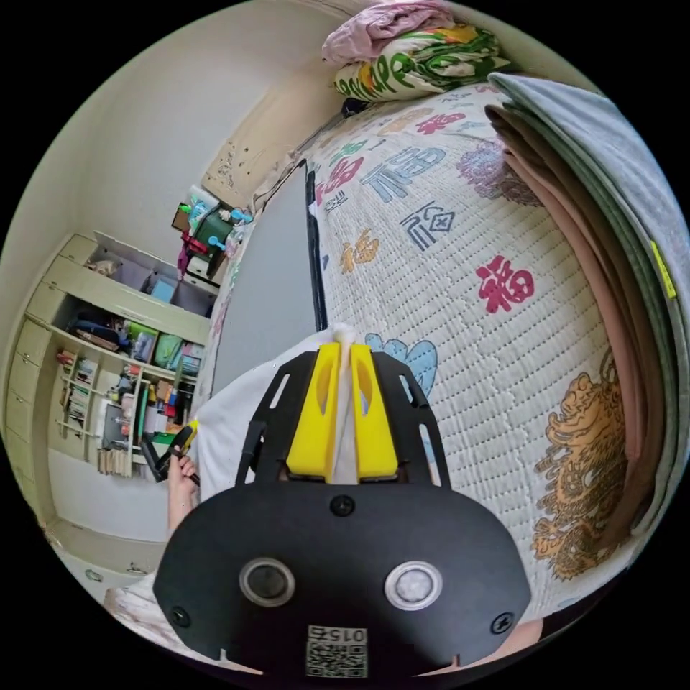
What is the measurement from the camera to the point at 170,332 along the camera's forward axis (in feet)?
6.94

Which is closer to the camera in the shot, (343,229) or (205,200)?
(343,229)

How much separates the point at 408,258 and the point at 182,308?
3.29m

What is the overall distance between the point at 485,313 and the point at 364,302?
14.3 cm

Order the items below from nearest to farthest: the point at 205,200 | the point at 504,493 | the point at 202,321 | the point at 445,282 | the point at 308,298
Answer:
1. the point at 504,493
2. the point at 445,282
3. the point at 308,298
4. the point at 205,200
5. the point at 202,321

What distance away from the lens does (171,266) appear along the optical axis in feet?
6.59

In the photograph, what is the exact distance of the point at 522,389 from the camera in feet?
0.39

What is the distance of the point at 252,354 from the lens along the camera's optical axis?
391 mm

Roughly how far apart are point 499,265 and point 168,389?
10.122ft

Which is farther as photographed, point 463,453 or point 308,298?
point 308,298

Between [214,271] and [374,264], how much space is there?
2230 millimetres

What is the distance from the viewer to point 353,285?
272 mm

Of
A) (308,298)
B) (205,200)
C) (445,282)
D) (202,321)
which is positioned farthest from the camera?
(202,321)

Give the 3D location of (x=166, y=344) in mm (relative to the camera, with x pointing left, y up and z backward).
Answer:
(2406, 82, -2074)

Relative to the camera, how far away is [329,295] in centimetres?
29.7

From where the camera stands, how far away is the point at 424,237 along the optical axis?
0.21m

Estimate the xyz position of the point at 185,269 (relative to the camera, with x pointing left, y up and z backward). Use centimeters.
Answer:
(185.9, 93.5, -179.9)

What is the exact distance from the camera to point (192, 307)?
2615 mm

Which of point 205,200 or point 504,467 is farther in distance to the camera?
point 205,200

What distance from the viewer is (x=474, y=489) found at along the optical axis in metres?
0.12

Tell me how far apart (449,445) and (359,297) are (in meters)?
0.20

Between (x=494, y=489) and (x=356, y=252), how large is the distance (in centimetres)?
32.7

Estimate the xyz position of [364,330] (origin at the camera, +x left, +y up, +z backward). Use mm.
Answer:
(-21, 24, -239)
